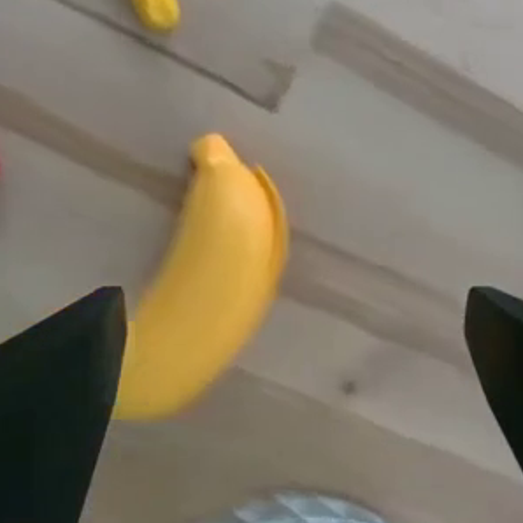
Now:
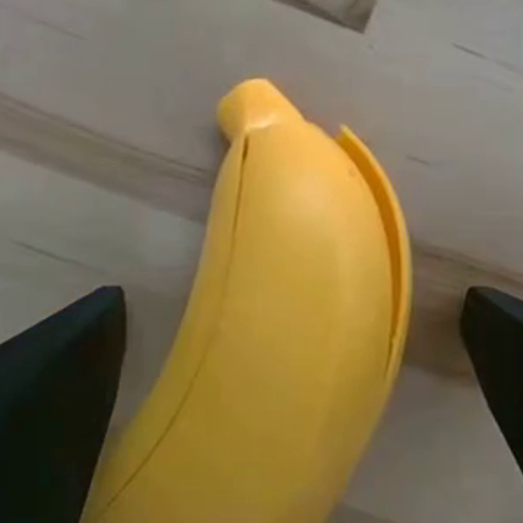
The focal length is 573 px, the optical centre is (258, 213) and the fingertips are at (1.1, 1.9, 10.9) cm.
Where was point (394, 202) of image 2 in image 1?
[283, 208]
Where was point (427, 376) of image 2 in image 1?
[296, 304]
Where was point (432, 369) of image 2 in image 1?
[298, 299]
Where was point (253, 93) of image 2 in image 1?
[213, 142]
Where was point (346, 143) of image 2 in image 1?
[259, 175]
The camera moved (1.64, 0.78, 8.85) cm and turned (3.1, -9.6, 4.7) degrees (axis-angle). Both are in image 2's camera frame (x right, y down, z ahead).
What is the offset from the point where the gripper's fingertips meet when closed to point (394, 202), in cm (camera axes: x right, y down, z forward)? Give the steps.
Match in image 1: (283, 208)
Lens distortion: small
Corrected for the turn = (283, 208) rotated by (-3.1, 9.6, -4.7) degrees = (382, 233)
Shift in y = 233 − 202 = 31 px
Pixels from centre = 233 − 213 = 20 px
Depth = (focal length × move down − pixels from centre × move ahead) / shift = (573 × 0.78 − 20 × 8.85) / 31 = (446.94 − 177) / 31 = 269.94 / 31 = 8.7 cm
Right of the camera = (x − centre x) × depth / focal length = (394 − 258) × 8.7 / 573 = 2.1 cm
Down from the camera = (y − centre y) × depth / focal length = (202 − 213) × 8.7 / 573 = -0.2 cm
From the fingertips = (right, down, depth) − fingertips = (2.1, -0.2, 8.7) − (1.1, 1.9, 10.9) = (1.0, -2.1, -2.2) cm
Would closing now pinch that exact spot? no
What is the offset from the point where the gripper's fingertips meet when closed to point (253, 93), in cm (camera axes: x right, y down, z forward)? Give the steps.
Match in image 1: (213, 142)
Lens distortion: small
Corrected for the turn = (213, 142) rotated by (-3.1, 9.6, -4.7) degrees = (305, 173)
Shift in y = 173 − 93 = 80 px
Pixels from centre = 173 − 213 = -40 px
Depth = (focal length × move down − pixels from centre × move ahead) / shift = (573 × 0.78 − (-40) × 8.85) / 80 = (446.94 − (-354)) / 80 = 800.94 / 80 = 10.0 cm
Right of the camera = (x − centre x) × depth / focal length = (253 − 258) × 10.0 / 573 = -0.1 cm
Down from the camera = (y − centre y) × depth / focal length = (93 − 213) × 10.0 / 573 = -2.1 cm
From the fingertips = (right, down, depth) − fingertips = (-0.1, -2.1, 10.0) − (1.1, 1.9, 10.9) = (-1.2, -4.0, -0.9) cm
Would closing now pinch that exact spot? no
